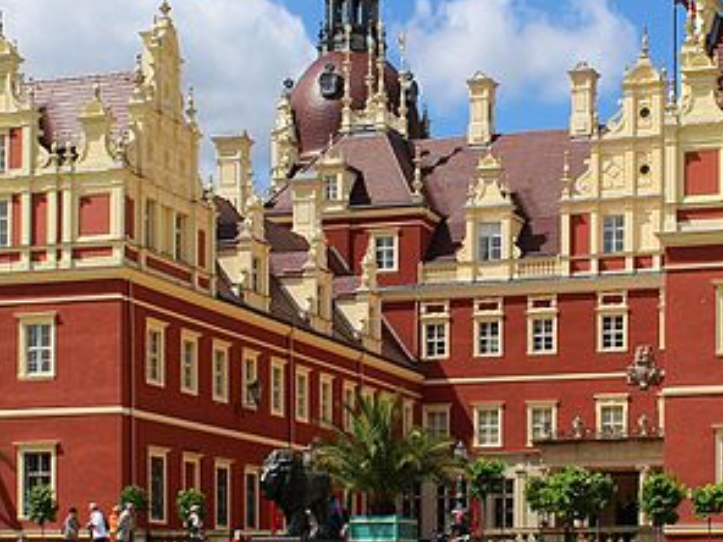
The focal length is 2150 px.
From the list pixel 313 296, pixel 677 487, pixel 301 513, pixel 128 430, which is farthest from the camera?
pixel 313 296

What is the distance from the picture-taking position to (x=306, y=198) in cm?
6774

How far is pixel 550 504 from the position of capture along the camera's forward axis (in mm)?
41140

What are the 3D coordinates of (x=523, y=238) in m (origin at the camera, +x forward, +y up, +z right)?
(65.95, 1.01, 4.99)

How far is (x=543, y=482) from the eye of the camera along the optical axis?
42355mm

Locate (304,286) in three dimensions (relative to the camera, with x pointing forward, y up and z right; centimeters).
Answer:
(6300, -46, -166)

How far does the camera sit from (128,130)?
5249 cm

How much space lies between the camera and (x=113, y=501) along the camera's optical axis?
165 ft

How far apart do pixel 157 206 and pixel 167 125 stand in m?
2.33

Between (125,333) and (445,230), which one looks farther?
(445,230)

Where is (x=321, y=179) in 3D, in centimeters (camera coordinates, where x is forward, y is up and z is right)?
(6926, 295, -129)

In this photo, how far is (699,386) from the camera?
46751mm

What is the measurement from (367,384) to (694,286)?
19.1 meters

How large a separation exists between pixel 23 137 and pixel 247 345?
9.26 metres

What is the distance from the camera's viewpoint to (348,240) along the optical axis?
225 feet

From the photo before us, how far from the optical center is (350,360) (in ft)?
208

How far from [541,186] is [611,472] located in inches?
583

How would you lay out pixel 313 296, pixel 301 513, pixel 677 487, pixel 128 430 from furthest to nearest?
pixel 313 296
pixel 128 430
pixel 677 487
pixel 301 513

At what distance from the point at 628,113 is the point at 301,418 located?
13.1m

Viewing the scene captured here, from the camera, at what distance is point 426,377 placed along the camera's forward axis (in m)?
66.4

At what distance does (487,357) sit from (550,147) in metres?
7.46

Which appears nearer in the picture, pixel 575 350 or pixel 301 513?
pixel 301 513

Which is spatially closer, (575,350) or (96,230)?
(96,230)
